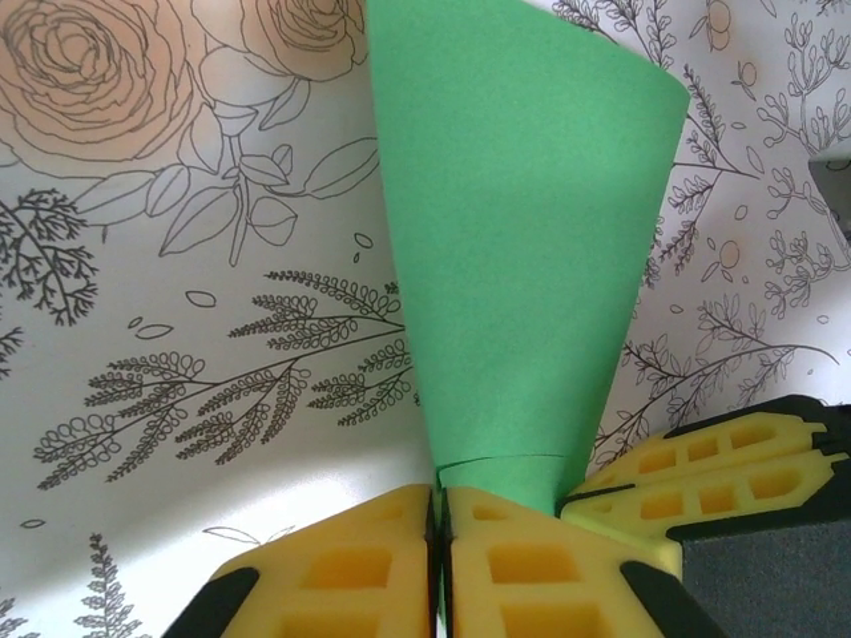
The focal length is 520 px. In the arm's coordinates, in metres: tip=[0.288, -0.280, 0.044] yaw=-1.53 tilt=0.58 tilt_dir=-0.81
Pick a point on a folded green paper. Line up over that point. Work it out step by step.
Folded green paper: pixel (519, 266)
Going straight down, the gripper lands at: (384, 460)
Gap right in the image: about 0.033 m
Gap up in the image: about 0.044 m
Image right, in the arm's axes = (cos(yaw), sin(yaw)) = (cos(-1.53), sin(-1.53)) = (0.041, -0.999)
Image up, in the arm's axes = (-sin(yaw), cos(yaw)) = (0.999, 0.041)
Move = gap right * image right + gap up * image up = 0.033 * (0.041, -0.999) + 0.044 * (0.999, 0.041) = (0.045, -0.031) m
New position = tip + move = (0.288, -0.280) + (0.045, -0.031) = (0.333, -0.311) m
Length of the move = sqrt(0.045^2 + (-0.031)^2) = 0.055 m
Already lined up (within 0.02 m)? 0.055 >= 0.02, so no
